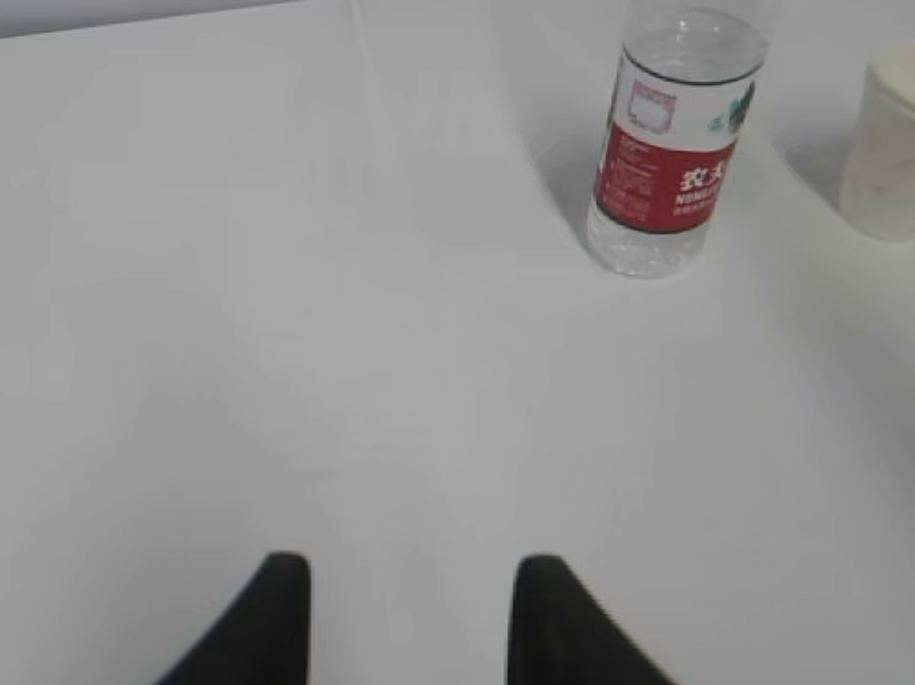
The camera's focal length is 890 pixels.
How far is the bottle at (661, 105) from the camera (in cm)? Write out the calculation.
Actual size: about 6.0 cm
Edges: (612, 96), (742, 122)
Apparent size = sqrt((742 - 612)^2 + (122 - 96)^2) = 133 px
Distance from the camera = focal length * actual size / apparent size = 890 * 6.0 / 133 = 40.2 cm
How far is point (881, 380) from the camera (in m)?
0.428
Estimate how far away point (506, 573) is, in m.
0.370
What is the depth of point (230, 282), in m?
0.486
